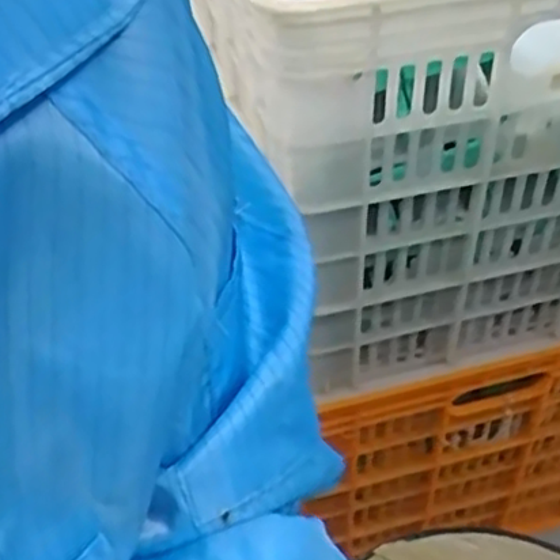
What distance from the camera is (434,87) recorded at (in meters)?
0.58

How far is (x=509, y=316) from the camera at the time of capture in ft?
2.52

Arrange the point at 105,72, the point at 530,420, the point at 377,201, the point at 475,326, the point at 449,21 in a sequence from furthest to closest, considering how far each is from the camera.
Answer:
the point at 530,420
the point at 475,326
the point at 377,201
the point at 449,21
the point at 105,72

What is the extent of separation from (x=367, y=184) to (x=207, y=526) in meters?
0.37

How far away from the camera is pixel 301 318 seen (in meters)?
0.33

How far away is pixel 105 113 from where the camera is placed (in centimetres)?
19.7

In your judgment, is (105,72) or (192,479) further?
(192,479)

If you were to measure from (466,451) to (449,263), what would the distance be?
295mm

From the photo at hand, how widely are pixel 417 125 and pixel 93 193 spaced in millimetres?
437

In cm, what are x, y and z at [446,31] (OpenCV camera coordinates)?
(11.1, -16.5, 54.2)

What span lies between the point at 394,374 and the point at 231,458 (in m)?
0.51

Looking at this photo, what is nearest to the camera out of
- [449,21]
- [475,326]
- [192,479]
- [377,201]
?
[192,479]

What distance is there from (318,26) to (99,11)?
324 mm

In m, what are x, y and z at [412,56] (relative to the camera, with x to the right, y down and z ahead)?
(0.089, -0.150, 0.548)

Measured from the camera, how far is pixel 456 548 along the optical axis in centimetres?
60.7

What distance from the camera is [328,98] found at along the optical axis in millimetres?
554

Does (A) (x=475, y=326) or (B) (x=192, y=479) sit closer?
(B) (x=192, y=479)

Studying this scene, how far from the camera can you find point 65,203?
0.19m

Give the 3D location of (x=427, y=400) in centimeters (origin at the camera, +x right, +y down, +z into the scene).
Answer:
(14.8, 12.1, 82.2)

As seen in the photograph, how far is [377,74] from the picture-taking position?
0.55 meters

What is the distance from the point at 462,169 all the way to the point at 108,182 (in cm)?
47.1

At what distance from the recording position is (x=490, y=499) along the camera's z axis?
100.7cm

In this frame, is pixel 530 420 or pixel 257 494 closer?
pixel 257 494
